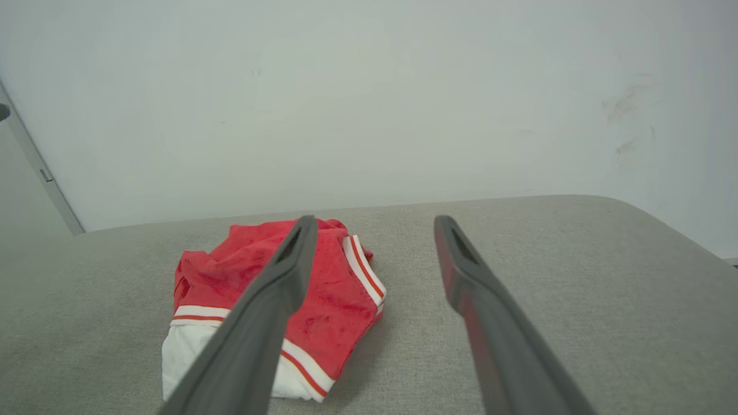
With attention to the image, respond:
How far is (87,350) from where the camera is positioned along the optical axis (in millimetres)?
282

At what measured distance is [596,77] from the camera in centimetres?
55.2

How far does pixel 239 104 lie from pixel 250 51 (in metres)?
0.113

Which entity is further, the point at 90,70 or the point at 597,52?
the point at 90,70

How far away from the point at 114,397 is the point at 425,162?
0.598 m

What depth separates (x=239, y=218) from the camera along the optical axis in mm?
554

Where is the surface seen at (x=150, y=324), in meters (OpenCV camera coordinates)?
(-0.230, 0.123, 0.304)

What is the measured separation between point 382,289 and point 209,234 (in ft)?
1.217

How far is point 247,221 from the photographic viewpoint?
0.530m

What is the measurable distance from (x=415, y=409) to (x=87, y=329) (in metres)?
0.354

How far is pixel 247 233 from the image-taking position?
28.8cm

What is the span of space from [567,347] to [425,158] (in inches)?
18.76

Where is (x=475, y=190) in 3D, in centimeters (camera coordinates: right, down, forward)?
(24.2, -3.9, 66.9)

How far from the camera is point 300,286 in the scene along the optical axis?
8.7cm

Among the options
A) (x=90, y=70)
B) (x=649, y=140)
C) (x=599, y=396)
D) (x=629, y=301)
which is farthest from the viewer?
(x=90, y=70)

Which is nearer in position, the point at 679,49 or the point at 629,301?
the point at 629,301

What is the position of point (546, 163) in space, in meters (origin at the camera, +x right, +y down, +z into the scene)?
(0.383, -0.095, 0.628)

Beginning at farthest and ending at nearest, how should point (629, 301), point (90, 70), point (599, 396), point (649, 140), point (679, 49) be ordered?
point (90, 70), point (649, 140), point (679, 49), point (629, 301), point (599, 396)

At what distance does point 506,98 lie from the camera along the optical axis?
58.5 centimetres

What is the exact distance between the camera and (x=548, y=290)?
0.287 metres

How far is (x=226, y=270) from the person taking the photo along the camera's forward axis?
0.809 feet

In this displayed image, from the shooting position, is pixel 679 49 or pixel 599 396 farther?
pixel 679 49

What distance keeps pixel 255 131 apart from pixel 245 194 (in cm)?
16.4
